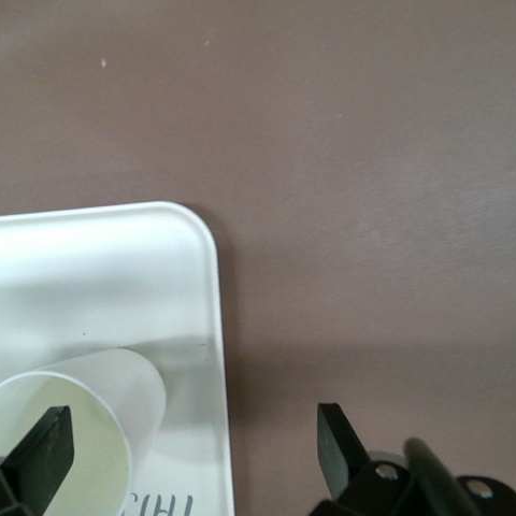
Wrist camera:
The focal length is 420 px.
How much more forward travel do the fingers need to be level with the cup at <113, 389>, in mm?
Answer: 24 millimetres
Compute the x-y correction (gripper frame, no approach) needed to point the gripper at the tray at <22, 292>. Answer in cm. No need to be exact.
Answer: 12 centimetres left and 3 centimetres up
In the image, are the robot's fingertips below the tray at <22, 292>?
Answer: yes
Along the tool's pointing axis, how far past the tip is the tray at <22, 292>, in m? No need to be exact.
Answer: 0.10 metres
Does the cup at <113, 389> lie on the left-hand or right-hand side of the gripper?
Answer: left
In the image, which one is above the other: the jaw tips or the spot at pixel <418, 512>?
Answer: the jaw tips
